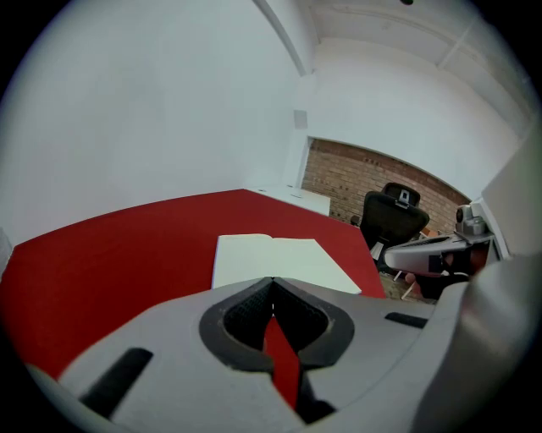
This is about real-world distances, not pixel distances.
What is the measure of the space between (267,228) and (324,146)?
1.592 m

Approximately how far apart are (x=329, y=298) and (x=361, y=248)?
1.564ft

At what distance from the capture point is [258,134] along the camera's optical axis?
842 millimetres

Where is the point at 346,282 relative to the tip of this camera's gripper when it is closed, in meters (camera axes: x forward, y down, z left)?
(0.133, 0.098, -0.163)

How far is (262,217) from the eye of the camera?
0.505 m

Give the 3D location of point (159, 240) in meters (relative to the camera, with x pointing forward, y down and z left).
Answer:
(0.248, 0.060, 0.266)

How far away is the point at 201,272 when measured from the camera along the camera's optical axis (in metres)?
0.209

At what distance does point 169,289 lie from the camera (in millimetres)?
157

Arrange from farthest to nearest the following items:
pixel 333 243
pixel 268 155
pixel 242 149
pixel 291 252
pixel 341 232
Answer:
pixel 268 155 > pixel 242 149 > pixel 341 232 > pixel 333 243 > pixel 291 252

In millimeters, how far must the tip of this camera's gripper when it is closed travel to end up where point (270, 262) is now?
166

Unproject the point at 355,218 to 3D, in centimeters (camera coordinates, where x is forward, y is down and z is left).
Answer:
(128.2, 3.3, -94.9)

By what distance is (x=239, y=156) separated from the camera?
0.765 metres

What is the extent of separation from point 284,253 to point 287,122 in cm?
137.7

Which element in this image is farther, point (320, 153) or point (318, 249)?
point (320, 153)

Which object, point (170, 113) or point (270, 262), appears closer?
point (270, 262)

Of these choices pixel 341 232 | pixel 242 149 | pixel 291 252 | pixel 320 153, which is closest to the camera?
pixel 291 252

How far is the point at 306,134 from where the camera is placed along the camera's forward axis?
1.355 meters

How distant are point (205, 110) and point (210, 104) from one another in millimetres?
44

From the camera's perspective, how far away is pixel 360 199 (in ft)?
4.699

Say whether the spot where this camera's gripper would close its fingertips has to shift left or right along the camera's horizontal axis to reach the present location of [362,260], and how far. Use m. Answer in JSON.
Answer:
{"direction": "right", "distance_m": 0.281}

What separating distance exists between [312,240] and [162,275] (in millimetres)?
398

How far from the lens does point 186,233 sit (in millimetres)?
301

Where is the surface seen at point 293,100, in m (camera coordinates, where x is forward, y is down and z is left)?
(1.098, -1.258, -0.249)

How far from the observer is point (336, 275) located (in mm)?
264

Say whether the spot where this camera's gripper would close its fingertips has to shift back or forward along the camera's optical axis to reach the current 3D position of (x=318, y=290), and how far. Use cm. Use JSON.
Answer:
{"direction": "back", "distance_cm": 3.2}

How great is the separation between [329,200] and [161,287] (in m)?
1.384

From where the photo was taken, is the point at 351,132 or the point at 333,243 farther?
the point at 351,132
